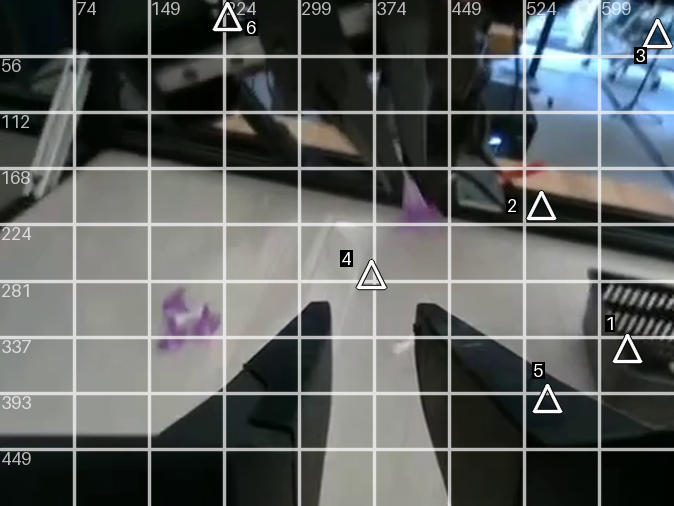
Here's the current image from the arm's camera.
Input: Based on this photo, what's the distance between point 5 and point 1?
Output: Estimated: 0.401m.
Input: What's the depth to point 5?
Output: Around 0.067m.
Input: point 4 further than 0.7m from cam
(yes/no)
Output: no
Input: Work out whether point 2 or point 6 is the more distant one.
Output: I think point 2.
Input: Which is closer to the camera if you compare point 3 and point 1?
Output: The closer one is point 1.
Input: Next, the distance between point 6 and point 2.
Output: They're about 0.462m apart.
